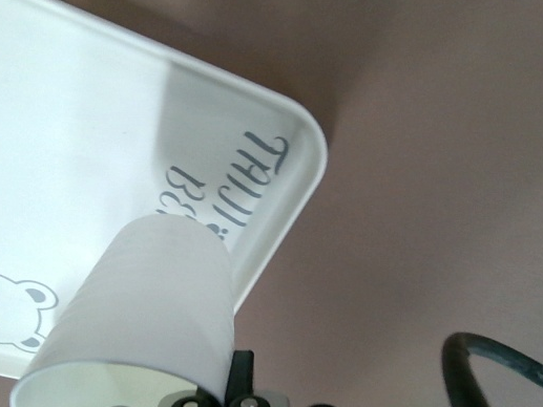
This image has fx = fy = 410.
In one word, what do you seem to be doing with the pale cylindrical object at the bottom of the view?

Holding

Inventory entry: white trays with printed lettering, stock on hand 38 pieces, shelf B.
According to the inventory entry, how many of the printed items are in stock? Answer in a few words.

38 pieces

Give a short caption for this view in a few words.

White cylinder over a lettered surface

Is point column 473, row 324 nearer than 10 cm to the camera or not? Yes or no?

No

Report the depth value at the tray at column 44, row 149. Measure in centimetres.

20.9

Depth comparison between the cup at column 145, row 317 and point column 432, row 51: which is farther?

point column 432, row 51

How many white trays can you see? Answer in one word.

One

